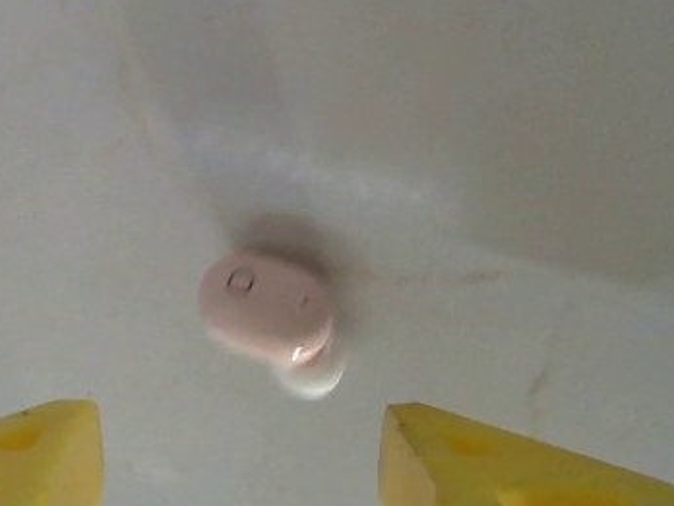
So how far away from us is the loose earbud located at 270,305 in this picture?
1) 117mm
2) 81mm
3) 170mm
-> 1
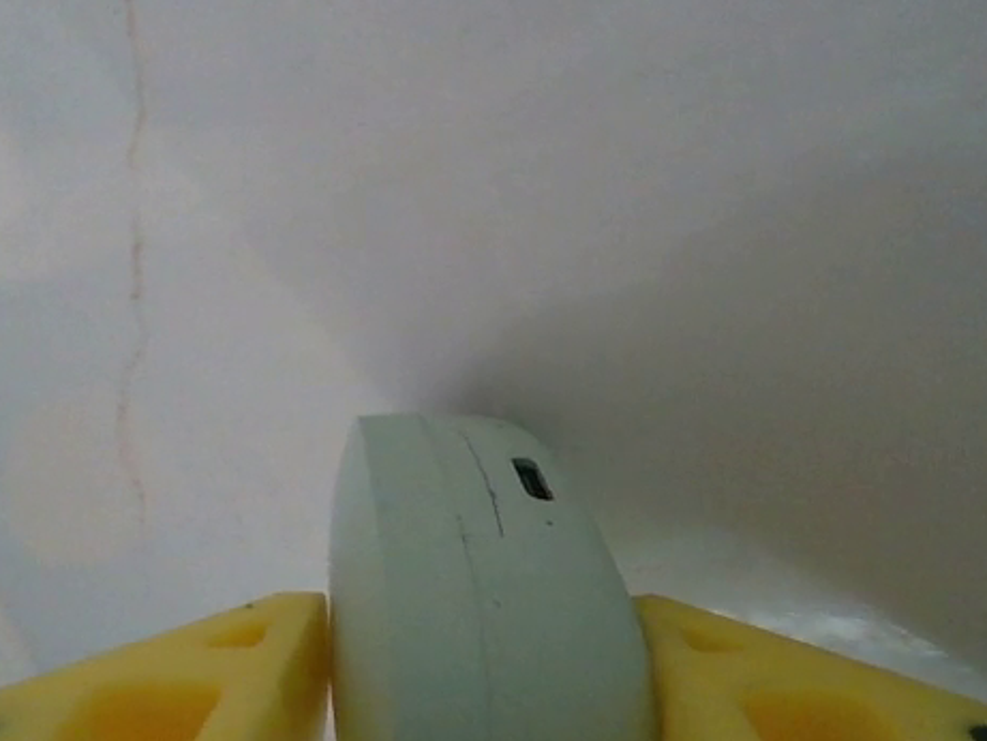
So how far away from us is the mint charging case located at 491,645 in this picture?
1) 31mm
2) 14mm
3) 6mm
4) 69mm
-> 4
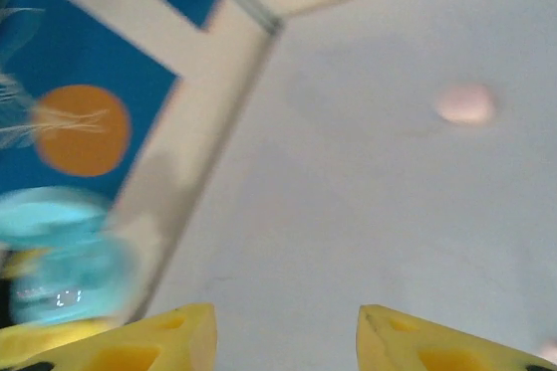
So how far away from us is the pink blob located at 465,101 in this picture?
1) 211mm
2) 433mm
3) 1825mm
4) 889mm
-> 2
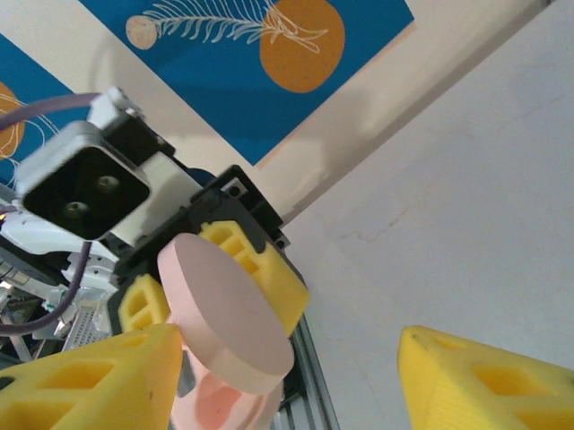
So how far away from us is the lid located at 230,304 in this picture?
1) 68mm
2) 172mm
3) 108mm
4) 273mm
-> 3
